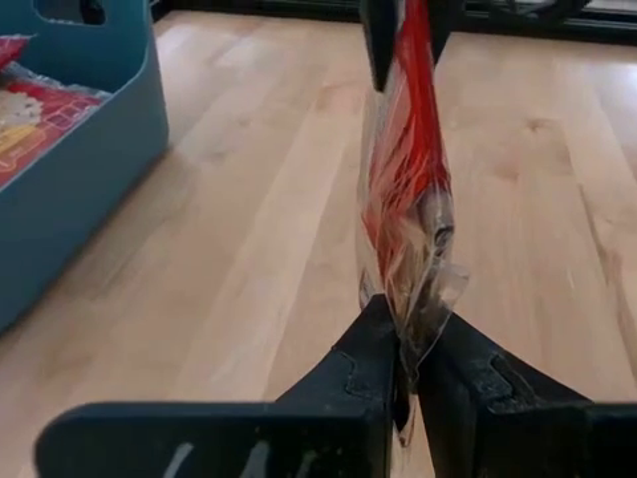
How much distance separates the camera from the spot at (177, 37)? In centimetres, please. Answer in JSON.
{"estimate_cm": 55.5}
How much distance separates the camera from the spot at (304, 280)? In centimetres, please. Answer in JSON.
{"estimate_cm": 27.3}
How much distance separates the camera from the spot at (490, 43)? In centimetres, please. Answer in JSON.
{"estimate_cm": 51.7}
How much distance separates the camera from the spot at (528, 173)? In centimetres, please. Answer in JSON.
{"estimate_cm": 33.4}
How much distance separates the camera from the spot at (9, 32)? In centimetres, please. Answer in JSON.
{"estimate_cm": 37.1}
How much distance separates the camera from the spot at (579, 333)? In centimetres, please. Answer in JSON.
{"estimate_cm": 23.2}
